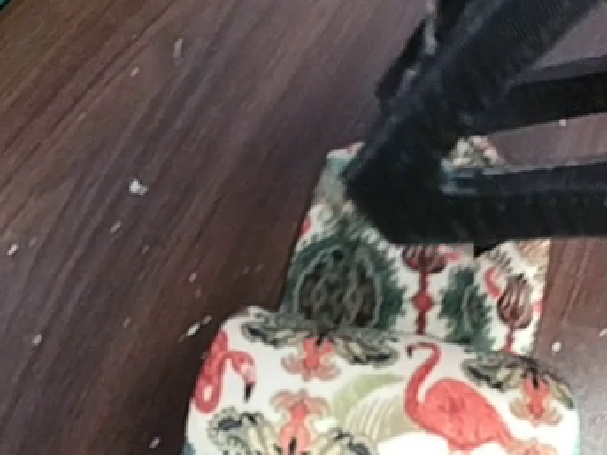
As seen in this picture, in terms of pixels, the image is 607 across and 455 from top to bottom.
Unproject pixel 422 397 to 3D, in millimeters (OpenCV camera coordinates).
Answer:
(19, 27, 91)

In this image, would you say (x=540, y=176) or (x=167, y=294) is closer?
(x=540, y=176)

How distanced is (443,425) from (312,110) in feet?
0.481

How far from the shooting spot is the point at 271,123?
8.31 inches

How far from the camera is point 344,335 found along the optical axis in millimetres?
101

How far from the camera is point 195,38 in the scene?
0.768 feet

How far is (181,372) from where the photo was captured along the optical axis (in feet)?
0.554

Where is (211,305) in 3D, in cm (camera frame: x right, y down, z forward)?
(-2.8, 2.3, 17.9)

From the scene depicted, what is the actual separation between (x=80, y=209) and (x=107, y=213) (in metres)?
0.010

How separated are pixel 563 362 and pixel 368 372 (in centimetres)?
10.1

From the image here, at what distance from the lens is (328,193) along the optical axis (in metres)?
0.185

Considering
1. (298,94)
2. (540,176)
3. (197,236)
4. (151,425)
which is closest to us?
(540,176)

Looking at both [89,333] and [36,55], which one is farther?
[36,55]

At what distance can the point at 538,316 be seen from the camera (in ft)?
0.559

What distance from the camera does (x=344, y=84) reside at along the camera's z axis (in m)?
0.219

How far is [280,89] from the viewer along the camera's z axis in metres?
0.219

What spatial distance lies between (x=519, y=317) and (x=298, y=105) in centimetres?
10.9

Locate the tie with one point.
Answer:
(379, 447)
